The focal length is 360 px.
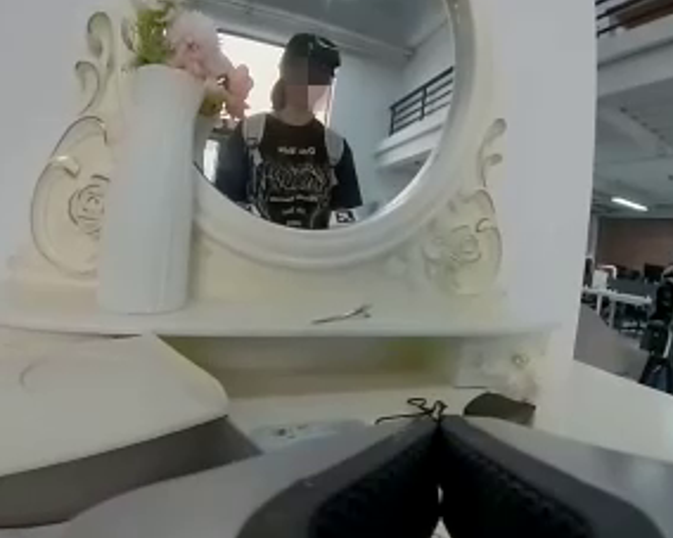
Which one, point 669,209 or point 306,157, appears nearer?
point 306,157

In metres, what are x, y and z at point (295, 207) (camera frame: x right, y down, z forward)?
(-0.056, -0.081, 0.480)

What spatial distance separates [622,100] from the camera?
7.780 feet

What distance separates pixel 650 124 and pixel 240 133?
4.289m

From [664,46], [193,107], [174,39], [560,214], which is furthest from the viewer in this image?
[664,46]

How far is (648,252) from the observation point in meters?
3.571

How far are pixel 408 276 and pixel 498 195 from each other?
8.39 inches

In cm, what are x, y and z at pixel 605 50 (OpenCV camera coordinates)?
(225.0, -196.3, 221.1)

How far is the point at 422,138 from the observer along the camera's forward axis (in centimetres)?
53.2

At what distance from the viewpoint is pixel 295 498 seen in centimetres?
7.0

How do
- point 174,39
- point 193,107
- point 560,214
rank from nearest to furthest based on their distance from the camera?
point 174,39 < point 193,107 < point 560,214

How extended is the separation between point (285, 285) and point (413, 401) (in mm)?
213

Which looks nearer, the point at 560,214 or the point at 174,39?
the point at 174,39

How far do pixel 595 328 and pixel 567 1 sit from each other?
106.3 centimetres

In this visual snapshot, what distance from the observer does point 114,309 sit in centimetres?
33.5

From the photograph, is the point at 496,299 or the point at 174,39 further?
the point at 496,299

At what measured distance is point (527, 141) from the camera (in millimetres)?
558

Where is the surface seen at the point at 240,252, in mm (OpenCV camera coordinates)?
(-117, -20, 446)

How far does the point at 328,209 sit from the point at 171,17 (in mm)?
293

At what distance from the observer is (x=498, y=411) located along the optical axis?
329 millimetres

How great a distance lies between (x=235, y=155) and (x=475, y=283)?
15.74 inches

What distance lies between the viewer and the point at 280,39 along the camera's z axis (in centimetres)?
45.9

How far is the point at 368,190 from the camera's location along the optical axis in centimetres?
51.4
